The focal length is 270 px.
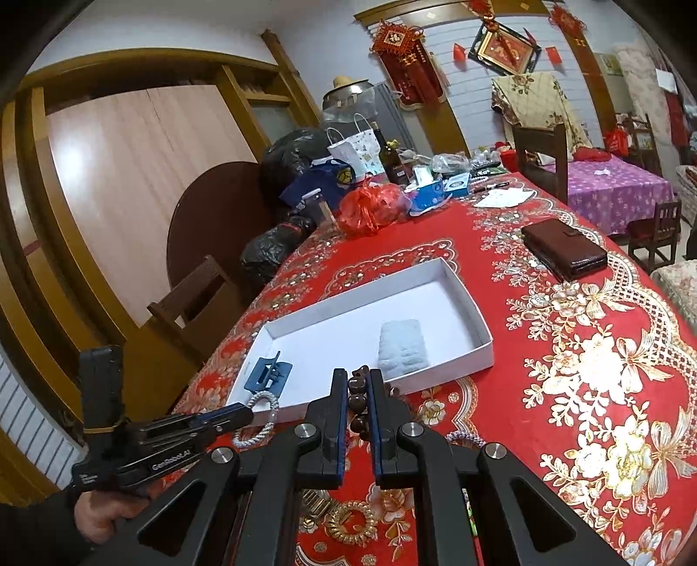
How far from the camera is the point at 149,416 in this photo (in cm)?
67.7

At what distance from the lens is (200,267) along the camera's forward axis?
3.188 ft

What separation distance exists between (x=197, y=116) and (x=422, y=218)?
63.17 inches

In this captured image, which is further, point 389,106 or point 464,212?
point 389,106

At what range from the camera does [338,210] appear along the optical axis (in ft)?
3.162

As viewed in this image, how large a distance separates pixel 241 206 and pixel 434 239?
1.210 meters

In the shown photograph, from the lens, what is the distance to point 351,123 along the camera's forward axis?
164.6 cm

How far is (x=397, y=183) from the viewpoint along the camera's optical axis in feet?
3.054

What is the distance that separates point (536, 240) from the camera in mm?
344

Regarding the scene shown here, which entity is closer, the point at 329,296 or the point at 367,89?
the point at 329,296

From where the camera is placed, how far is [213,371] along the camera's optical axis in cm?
49.8

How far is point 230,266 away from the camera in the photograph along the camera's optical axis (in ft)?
3.984

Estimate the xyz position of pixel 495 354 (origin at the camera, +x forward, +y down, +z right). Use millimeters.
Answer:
(248, 47, 151)

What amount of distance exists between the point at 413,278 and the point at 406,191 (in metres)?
0.391

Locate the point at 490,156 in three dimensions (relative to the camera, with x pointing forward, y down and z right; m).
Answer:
(0.907, -0.657, 0.600)

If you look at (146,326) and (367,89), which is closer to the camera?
(146,326)

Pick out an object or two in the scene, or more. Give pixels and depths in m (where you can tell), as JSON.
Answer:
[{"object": "gold coil band", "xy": [350, 523]}, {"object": "brown wallet", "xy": [563, 248], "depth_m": 0.287}, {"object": "tray", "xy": [439, 266], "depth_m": 0.398}, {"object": "dark brown bead bracelet", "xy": [357, 403]}]

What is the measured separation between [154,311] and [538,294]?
3.304 ft
